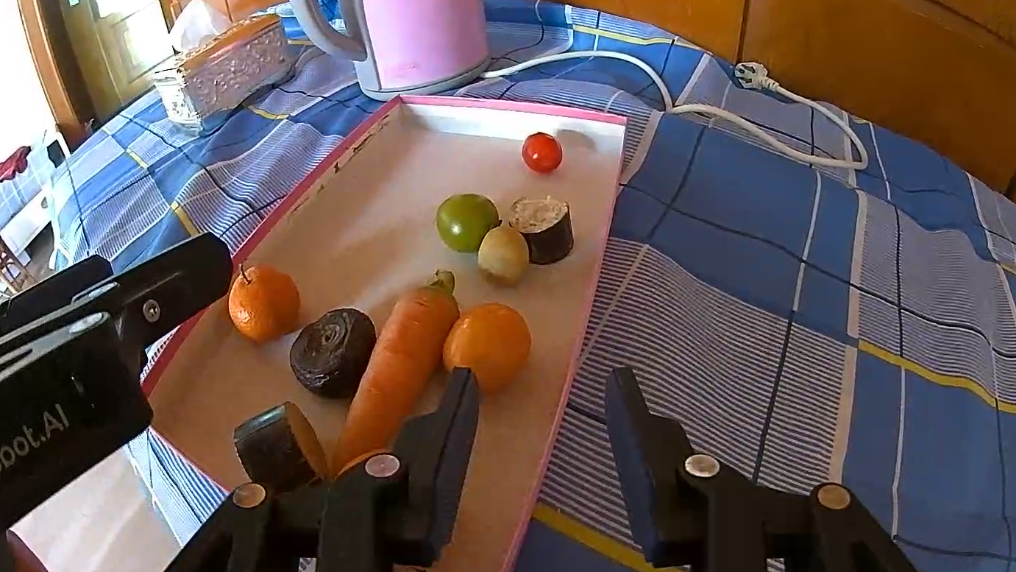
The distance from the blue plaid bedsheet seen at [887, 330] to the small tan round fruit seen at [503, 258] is 22.9 centimetres.
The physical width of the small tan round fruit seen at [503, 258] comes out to 2.6 centimetres.
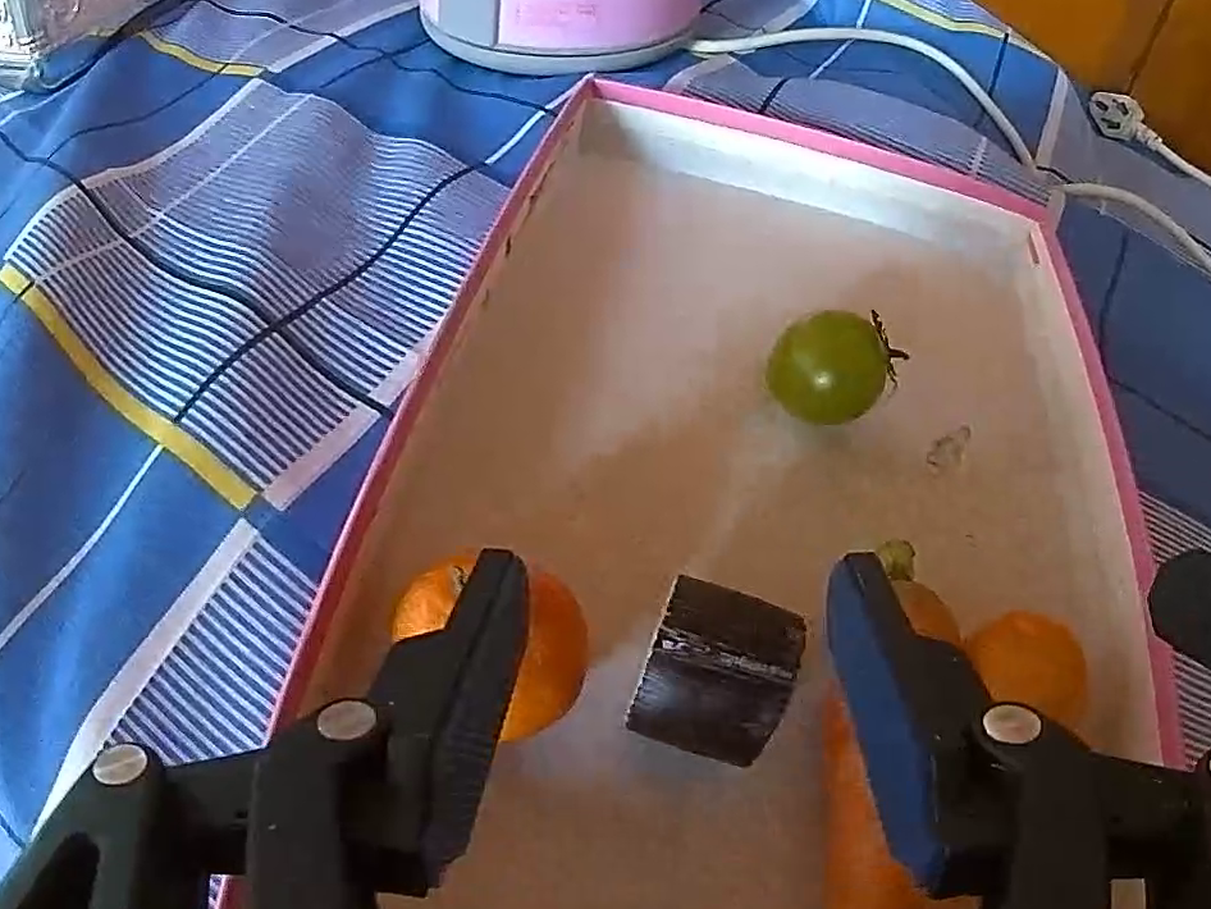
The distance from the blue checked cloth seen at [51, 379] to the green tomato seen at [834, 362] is 22.6 centimetres.
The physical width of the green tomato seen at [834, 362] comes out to 3.4 centimetres.
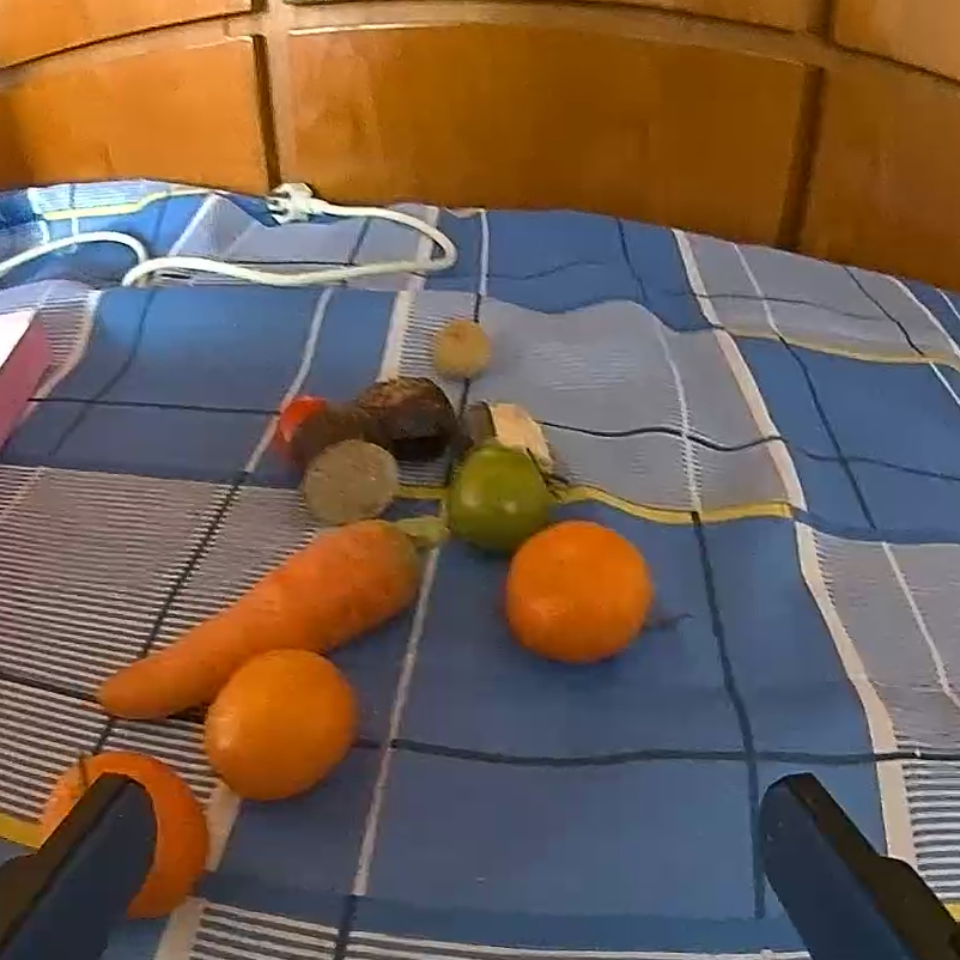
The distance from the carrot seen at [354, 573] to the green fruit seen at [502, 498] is 5.6 centimetres.
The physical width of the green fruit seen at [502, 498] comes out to 3.3 centimetres.
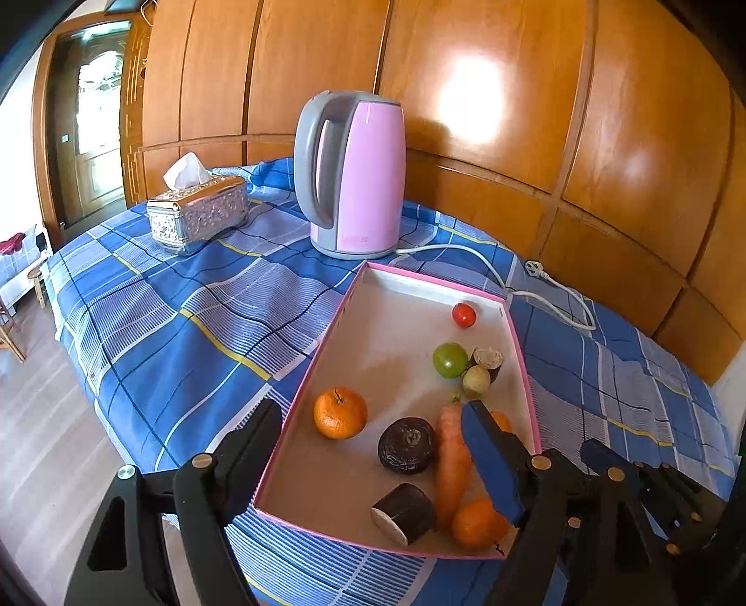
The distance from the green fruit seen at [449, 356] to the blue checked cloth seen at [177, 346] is 26.3 centimetres.
